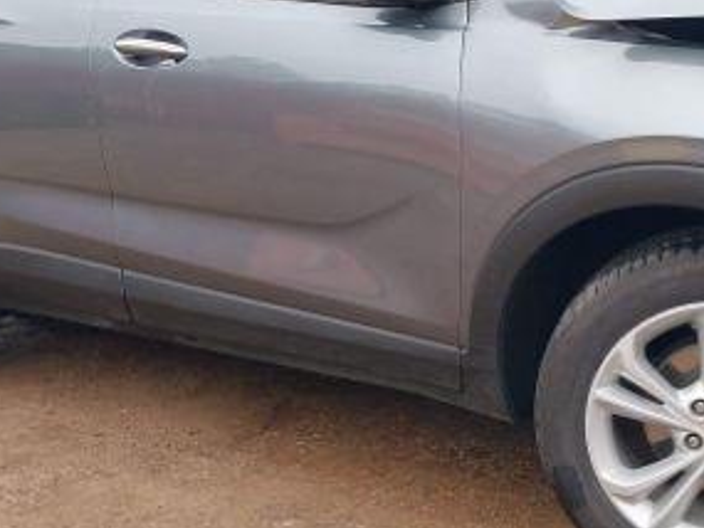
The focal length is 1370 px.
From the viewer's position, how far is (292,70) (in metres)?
3.16

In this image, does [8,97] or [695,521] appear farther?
[8,97]

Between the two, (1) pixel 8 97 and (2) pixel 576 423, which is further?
(1) pixel 8 97

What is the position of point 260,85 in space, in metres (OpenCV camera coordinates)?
(-0.21, -0.42, 3.22)

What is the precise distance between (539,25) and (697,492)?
1.03m

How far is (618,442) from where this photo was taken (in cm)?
287

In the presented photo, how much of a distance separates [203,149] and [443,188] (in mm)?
697

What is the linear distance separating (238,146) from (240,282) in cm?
35

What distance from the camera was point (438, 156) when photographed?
116 inches

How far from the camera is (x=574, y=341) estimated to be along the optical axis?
2.81 meters

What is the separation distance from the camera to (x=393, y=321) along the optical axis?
317cm

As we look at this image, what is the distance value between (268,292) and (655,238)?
3.36 feet

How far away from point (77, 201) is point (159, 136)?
1.32ft

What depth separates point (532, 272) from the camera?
116 inches

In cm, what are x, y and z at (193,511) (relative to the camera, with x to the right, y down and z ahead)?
(-38, 61, 346)

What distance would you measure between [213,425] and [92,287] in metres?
0.53

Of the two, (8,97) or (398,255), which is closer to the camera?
(398,255)

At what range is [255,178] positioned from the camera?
10.8ft

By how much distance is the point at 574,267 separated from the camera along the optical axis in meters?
3.01

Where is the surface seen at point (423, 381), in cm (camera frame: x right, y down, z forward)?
(17, 27, 319)

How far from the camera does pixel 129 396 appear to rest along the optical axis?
4280 mm
